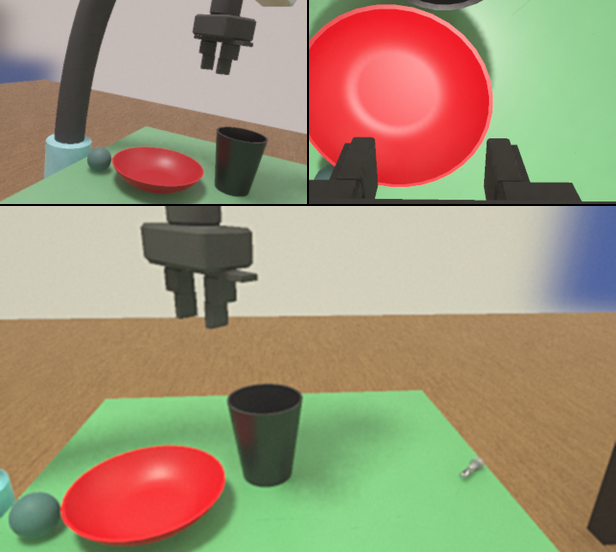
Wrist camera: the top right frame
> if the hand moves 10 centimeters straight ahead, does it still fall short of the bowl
yes
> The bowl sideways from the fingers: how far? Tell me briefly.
The side offset from the fingertips to the bowl works out to 3.4 centimeters left.
